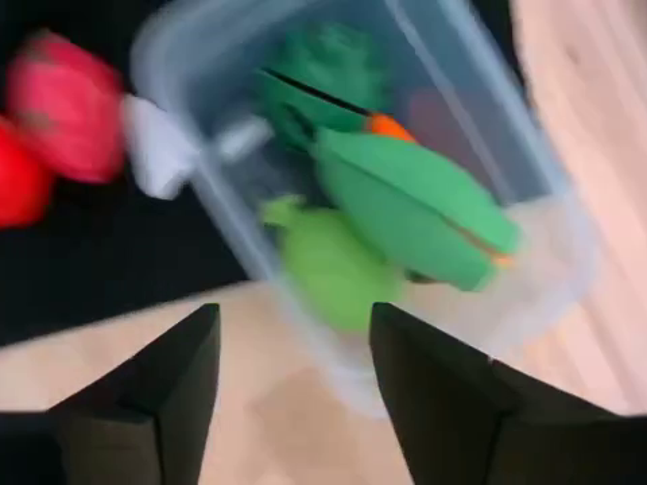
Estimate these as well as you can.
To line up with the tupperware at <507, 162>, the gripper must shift right.
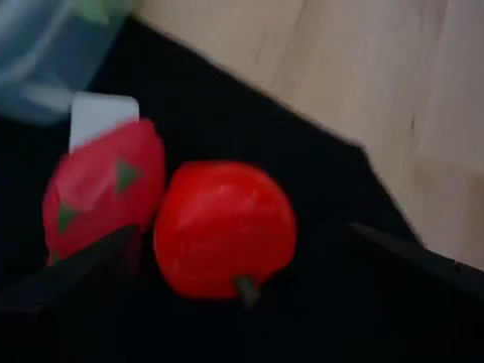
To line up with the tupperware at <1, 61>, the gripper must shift left.
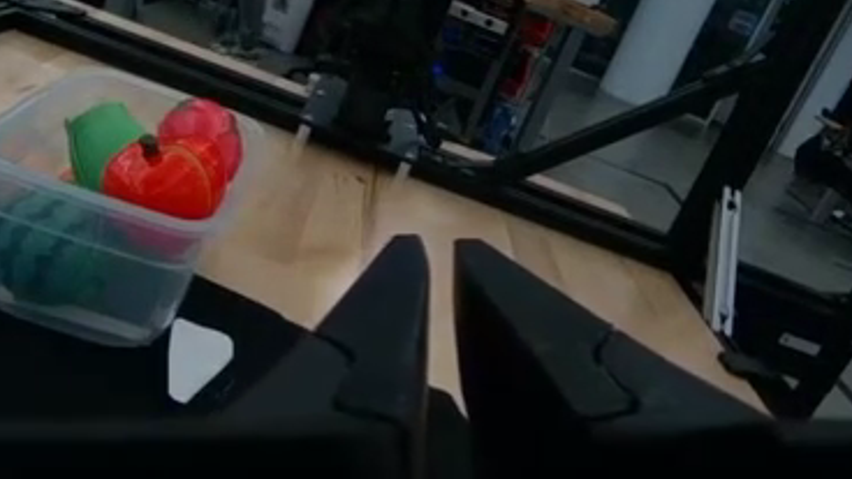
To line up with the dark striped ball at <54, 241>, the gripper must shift left.
